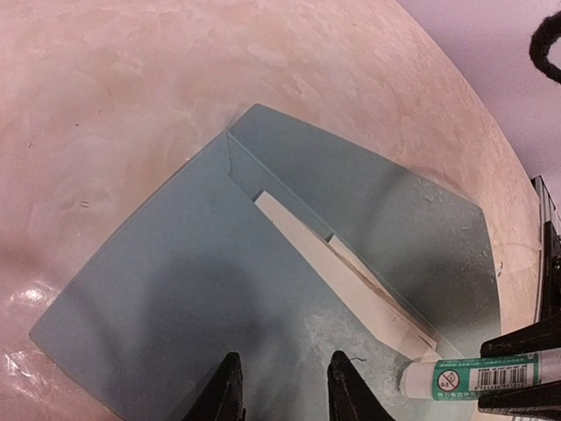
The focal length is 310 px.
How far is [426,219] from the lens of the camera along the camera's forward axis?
129mm

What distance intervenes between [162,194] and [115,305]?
4.3 centimetres

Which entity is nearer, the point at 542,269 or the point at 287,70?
the point at 287,70

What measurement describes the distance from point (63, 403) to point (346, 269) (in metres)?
0.12

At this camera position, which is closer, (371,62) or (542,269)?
(371,62)

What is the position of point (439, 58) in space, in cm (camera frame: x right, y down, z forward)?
(19.8, -19.1, 32.1)

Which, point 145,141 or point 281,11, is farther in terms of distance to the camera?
point 281,11

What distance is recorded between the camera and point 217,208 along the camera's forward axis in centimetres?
11.4

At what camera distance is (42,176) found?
8.7cm

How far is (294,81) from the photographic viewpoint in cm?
16.5

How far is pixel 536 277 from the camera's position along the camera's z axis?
0.855ft

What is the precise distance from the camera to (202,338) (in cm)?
9.4

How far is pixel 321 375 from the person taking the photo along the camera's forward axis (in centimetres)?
10.7

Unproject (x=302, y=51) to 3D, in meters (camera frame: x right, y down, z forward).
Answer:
(0.014, -0.102, 0.180)

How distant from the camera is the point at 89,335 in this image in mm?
78

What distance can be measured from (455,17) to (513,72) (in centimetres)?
12.1

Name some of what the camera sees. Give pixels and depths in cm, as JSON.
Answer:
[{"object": "glue stick", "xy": [465, 377], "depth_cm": 9.9}, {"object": "letter", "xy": [342, 263], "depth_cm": 13.1}, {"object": "envelope", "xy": [175, 289], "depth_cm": 9.6}, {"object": "desk", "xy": [131, 88], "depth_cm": 11.6}]

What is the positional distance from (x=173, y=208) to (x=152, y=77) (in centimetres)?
6.4
